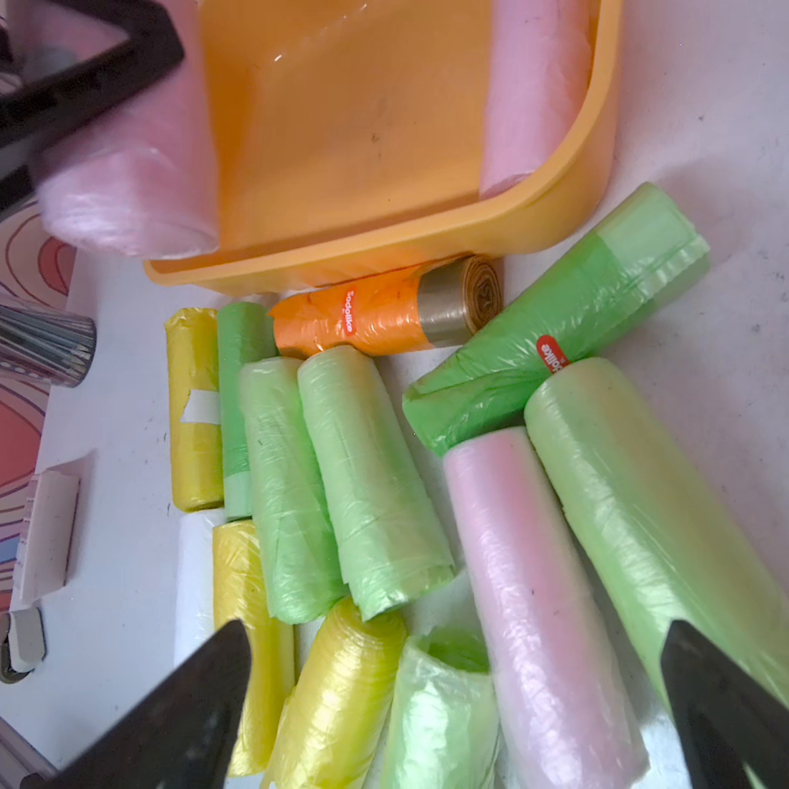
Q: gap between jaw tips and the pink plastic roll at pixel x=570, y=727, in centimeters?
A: From the fingertips, the distance to the pink plastic roll at pixel x=570, y=727 comes to 10.1 centimeters.
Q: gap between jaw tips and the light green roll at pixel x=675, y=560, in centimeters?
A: From the fingertips, the distance to the light green roll at pixel x=675, y=560 comes to 9.8 centimeters.
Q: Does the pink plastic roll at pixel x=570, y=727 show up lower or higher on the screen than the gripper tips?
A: The pink plastic roll at pixel x=570, y=727 is lower in the picture.
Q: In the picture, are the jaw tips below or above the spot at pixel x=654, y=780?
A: The jaw tips appear above the spot at pixel x=654, y=780 in the picture.
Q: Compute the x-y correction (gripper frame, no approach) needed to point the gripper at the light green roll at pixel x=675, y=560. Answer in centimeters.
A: Aligning the claw with the light green roll at pixel x=675, y=560 in the end effector's frame takes 7.7 centimeters right and 3.0 centimeters down.
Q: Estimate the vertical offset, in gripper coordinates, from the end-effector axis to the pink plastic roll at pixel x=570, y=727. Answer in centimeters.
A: The TCP, moving up or down in the gripper's own frame to center on the pink plastic roll at pixel x=570, y=727, needs to go 8.6 centimeters down.
